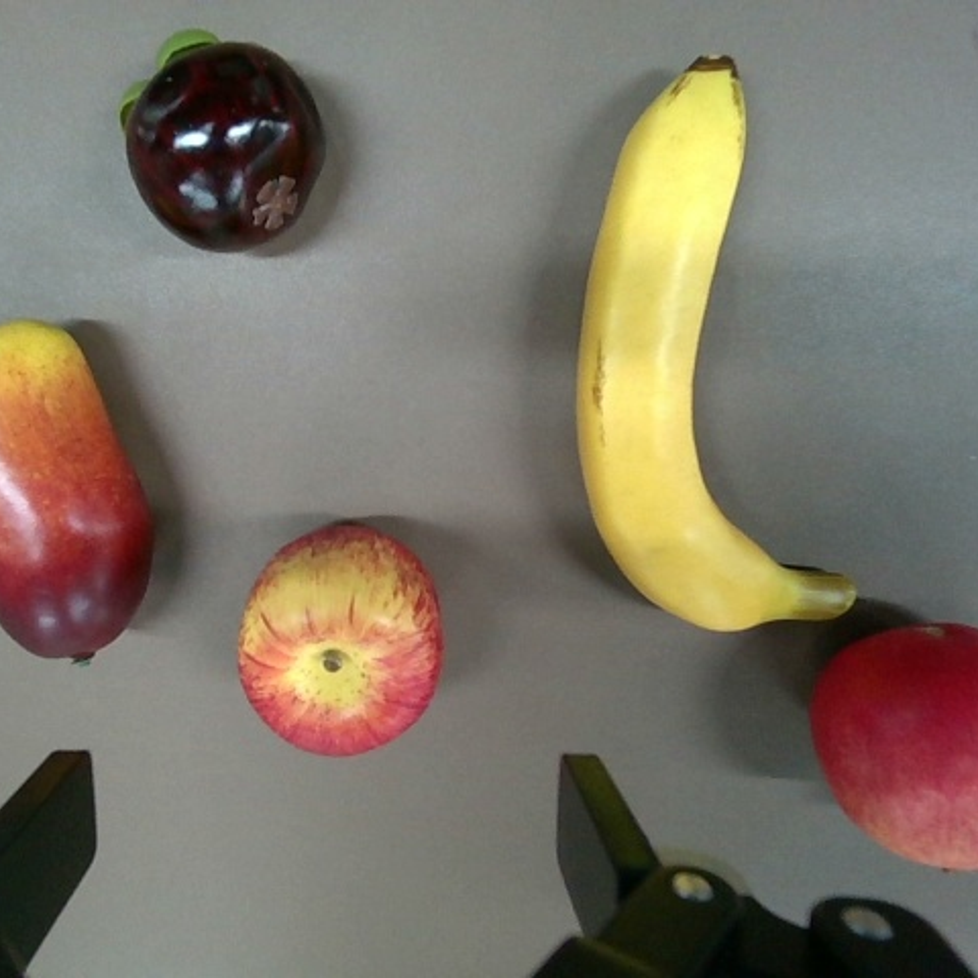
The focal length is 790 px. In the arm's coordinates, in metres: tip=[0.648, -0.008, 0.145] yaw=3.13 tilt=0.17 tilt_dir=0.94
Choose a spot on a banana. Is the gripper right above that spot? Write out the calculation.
Banana: pixel (659, 367)
Spot straight below the gripper: (369, 634)
Error right in the image ≈ 0.089 m
Error up in the image ≈ 0.079 m
Image right, in the arm's axes = (cos(yaw), sin(yaw)) = (cos(3.13), sin(3.13)) = (-1.000, 0.012)
Image up, in the arm's axes = (-sin(yaw), cos(yaw)) = (-0.012, -1.000)
Move = error right * image right + error up * image up = 0.089 * (-1.000, 0.012) + 0.079 * (-0.012, -1.000) = (-0.090, -0.078) m
New position = tip + move = (0.648, -0.008) + (-0.090, -0.078) = (0.558, -0.086) m
Distance to move = sqrt((-0.090)^2 + (-0.078)^2) = 0.119 m
Lined up (within 0.02 m)? 0.119 >= 0.02, so no
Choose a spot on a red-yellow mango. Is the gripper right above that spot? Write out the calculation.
Red-yellow mango: pixel (43, 490)
Spot straight below the gripper: (369, 634)
Error right in the image ≈ -0.108 m
Error up in the image ≈ 0.044 m
Image right, in the arm's axes = (cos(yaw), sin(yaw)) = (cos(3.13), sin(3.13)) = (-1.000, 0.012)
Image up, in the arm's axes = (-sin(yaw), cos(yaw)) = (-0.012, -1.000)
Move = error right * image right + error up * image up = -0.108 * (-1.000, 0.012) + 0.044 * (-0.012, -1.000) = (0.107, -0.045) m
New position = tip + move = (0.648, -0.008) + (0.107, -0.045) = (0.755, -0.053) m
Distance to move = sqrt(0.107^2 + (-0.045)^2) = 0.116 m
Lined up (within 0.02 m)? 0.116 >= 0.02, so no
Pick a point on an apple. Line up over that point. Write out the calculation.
Apple: pixel (341, 638)
Spot straight below the gripper: (369, 634)
Error right in the image ≈ -0.009 m
Error up in the image ≈ -0.001 m
Image right, in the arm's axes = (cos(yaw), sin(yaw)) = (cos(3.13), sin(3.13)) = (-1.000, 0.012)
Image up, in the arm's axes = (-sin(yaw), cos(yaw)) = (-0.012, -1.000)
Move = error right * image right + error up * image up = -0.009 * (-1.000, 0.012) + (-0.001) * (-0.012, -1.000) = (0.009, 0.001) m
New position = tip + move = (0.648, -0.008) + (0.009, 0.001) = (0.657, -0.007) m
Distance to move = sqrt(0.009^2 + 0.001^2) = 0.009 m
Lined up before moving (within 0.02 m)? 0.009 < 0.02, so yes
